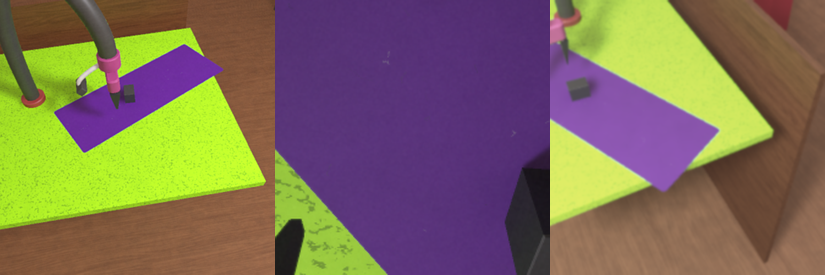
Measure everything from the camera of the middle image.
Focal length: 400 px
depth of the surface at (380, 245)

The camera is 22.6 centimetres from the surface at (380, 245).

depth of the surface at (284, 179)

The camera is 19.9 centimetres from the surface at (284, 179).

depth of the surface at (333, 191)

The camera is 20.2 centimetres from the surface at (333, 191).

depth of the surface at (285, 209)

The camera is 21.2 centimetres from the surface at (285, 209).

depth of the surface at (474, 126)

The camera is 17.9 centimetres from the surface at (474, 126).

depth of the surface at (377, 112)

The camera is 17.5 centimetres from the surface at (377, 112).

